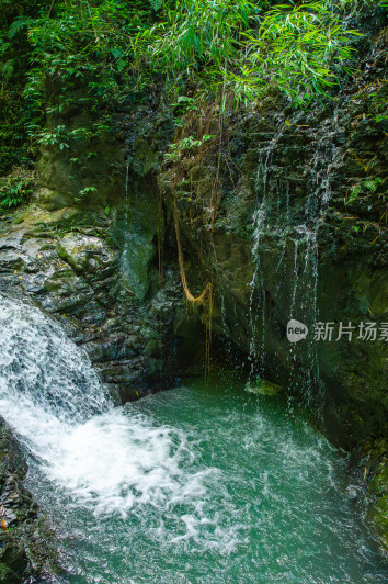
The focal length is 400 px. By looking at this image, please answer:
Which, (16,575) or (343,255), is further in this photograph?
(343,255)

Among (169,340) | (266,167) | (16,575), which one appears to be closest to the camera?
(16,575)

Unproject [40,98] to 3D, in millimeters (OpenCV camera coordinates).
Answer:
(-3122, -3849, 8246)

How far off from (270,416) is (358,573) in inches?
97.9

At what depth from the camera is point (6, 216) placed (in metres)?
7.30

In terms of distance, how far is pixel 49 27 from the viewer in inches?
288

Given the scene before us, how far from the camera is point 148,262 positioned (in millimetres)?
6847

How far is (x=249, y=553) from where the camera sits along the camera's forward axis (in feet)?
11.5

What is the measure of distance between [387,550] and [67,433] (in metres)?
3.82

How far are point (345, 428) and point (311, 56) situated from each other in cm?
426

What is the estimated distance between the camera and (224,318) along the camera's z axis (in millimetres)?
6150

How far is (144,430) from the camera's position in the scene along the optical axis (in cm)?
529

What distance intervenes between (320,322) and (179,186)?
110 inches

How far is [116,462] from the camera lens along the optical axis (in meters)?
4.59

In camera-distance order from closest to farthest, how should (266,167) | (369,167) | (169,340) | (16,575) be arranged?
(16,575), (369,167), (266,167), (169,340)

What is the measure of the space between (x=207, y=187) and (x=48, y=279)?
292 cm

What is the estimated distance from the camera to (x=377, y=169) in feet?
13.9

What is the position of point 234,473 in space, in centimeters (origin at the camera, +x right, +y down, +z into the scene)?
(47, 214, 453)

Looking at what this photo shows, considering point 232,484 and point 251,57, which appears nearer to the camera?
point 232,484

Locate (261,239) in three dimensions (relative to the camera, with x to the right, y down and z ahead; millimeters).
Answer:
(820, -617, 5090)

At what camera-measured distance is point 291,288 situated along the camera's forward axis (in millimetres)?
4983

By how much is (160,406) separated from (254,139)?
12.8 feet

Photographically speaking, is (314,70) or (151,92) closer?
(314,70)
